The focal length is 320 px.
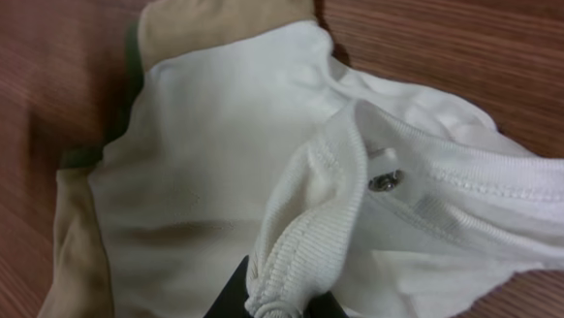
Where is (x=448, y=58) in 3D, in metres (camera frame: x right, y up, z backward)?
(0.080, 0.049, -0.151)

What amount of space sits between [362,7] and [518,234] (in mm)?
131

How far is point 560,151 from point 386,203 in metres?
0.075

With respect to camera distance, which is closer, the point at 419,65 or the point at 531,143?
the point at 531,143

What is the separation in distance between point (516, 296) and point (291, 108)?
5.24 inches

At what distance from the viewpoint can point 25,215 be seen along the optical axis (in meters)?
0.248

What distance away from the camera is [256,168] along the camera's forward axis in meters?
0.178

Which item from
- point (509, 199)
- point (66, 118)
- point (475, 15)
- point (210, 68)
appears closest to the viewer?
point (509, 199)

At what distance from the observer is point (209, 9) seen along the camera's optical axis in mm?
203

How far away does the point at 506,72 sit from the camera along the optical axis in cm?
14.1

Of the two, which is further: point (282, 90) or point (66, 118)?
point (66, 118)

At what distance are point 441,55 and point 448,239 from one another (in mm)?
87

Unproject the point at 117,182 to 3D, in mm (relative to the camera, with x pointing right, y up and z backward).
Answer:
(-112, -16, -213)

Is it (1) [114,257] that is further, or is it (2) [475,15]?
(1) [114,257]

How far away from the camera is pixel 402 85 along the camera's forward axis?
153 millimetres

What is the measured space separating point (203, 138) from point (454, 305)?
0.513 ft

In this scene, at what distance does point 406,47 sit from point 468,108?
0.140ft

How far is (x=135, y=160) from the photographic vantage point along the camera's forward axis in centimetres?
21.0

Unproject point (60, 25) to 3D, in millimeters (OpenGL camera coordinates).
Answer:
(-187, 113, -262)

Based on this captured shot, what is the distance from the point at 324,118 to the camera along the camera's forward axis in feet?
0.543

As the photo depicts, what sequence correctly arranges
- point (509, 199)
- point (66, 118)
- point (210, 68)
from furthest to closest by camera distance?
point (66, 118) → point (210, 68) → point (509, 199)

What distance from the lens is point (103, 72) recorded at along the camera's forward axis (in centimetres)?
23.6

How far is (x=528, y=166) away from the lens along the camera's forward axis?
11.9 cm
